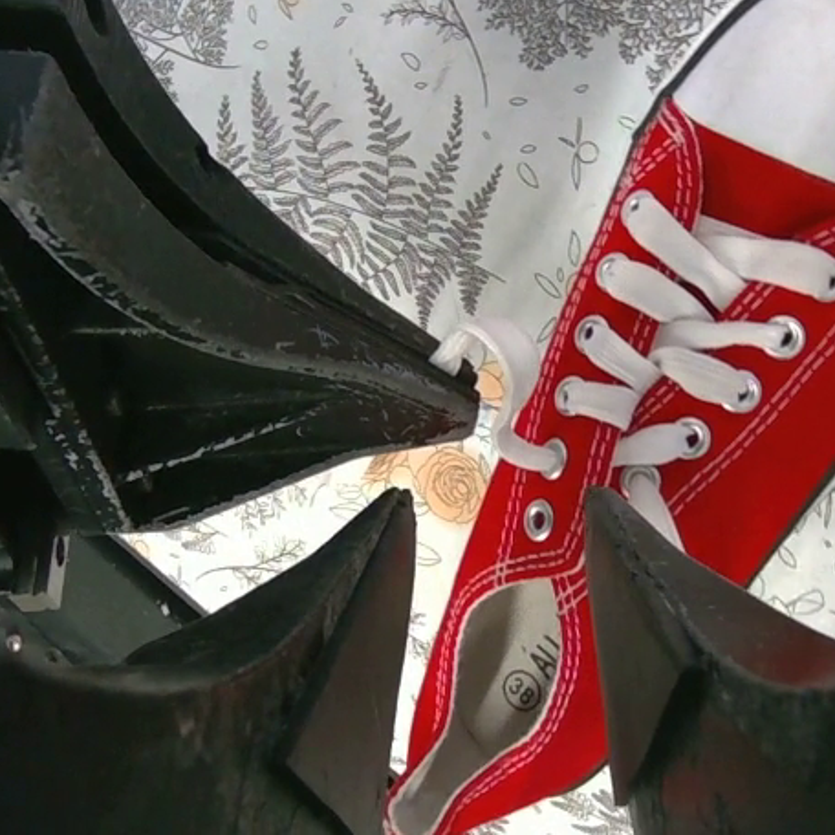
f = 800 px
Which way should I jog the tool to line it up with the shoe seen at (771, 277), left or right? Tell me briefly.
The answer is right.
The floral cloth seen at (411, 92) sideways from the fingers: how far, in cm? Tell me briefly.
About 3.0 cm left, I think.
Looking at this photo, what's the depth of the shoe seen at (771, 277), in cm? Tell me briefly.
Somewhere near 17.9 cm.
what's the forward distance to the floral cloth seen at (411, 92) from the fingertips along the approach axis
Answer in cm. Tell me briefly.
Something like 17.2 cm.
